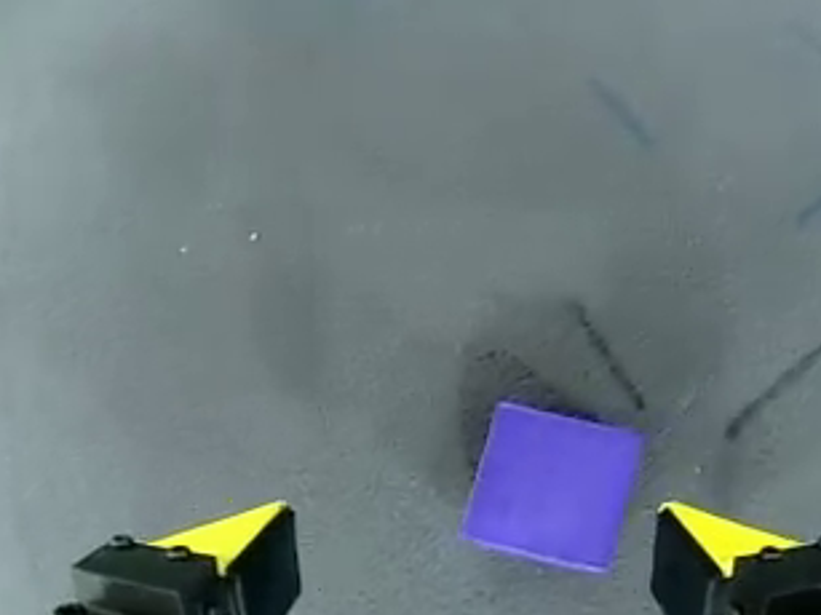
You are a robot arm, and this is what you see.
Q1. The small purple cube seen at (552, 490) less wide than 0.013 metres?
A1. No

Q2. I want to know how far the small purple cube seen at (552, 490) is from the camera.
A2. 10.5 centimetres

